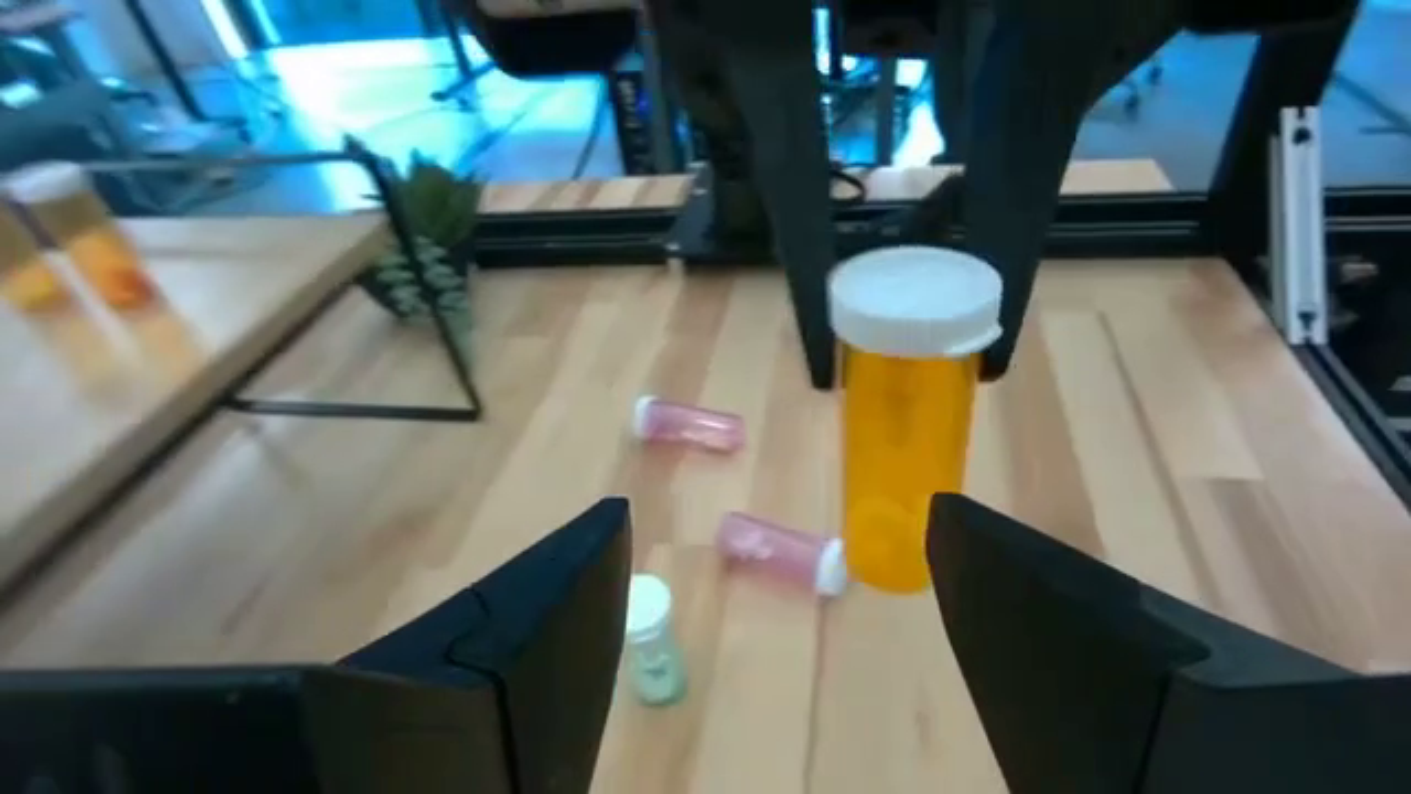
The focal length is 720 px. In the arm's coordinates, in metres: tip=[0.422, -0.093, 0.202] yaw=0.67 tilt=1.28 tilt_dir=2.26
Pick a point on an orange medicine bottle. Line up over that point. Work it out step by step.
Orange medicine bottle: pixel (905, 451)
Going straight down, the gripper lands: below the picture
Error right in the picture ≈ 0.022 m
Error up in the picture ≈ 0.017 m
Picture right, in the arm's axes = (cos(yaw), sin(yaw)) = (cos(0.67), sin(0.67)) = (0.784, 0.621)
Picture up, in the arm's axes = (-sin(yaw), cos(yaw)) = (-0.621, 0.784)
Move = error right × picture right + error up × picture up = 0.022 × (0.784, 0.621) + 0.017 × (-0.621, 0.784) = (0.007, 0.027) m
Target = tip + move = (0.422, -0.093) + (0.007, 0.027) = (0.429, -0.066) m
Length of the move = √(0.007² + 0.027²) = 0.028 m
Lined up already (within 0.02 m)? 0.028 ≥ 0.02, so no
